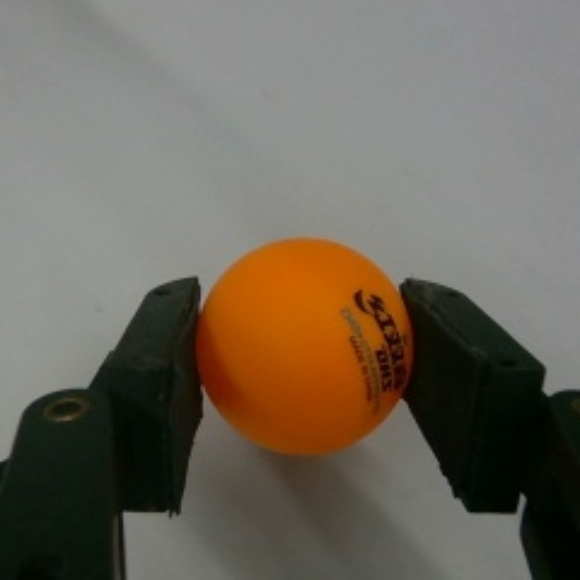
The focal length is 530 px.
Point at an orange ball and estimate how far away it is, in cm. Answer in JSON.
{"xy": [303, 346], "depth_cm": 6.9}
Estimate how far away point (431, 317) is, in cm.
8.4
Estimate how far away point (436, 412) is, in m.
0.083
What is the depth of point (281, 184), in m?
0.167
